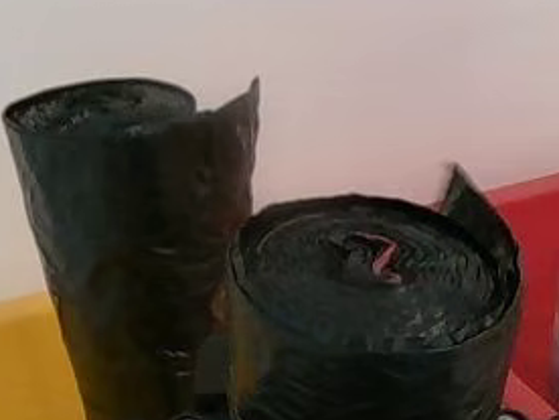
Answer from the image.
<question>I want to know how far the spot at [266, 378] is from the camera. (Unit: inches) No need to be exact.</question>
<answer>About 5 inches.</answer>
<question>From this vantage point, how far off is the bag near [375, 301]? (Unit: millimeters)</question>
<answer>About 119 millimeters.</answer>
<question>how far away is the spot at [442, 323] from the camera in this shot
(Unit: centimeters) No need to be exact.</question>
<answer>About 11 centimeters.</answer>
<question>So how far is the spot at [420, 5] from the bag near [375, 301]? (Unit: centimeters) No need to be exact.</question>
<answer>About 30 centimeters.</answer>
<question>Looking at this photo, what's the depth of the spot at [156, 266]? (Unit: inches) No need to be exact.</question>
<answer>About 8 inches.</answer>
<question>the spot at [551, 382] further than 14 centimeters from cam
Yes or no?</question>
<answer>Yes.</answer>
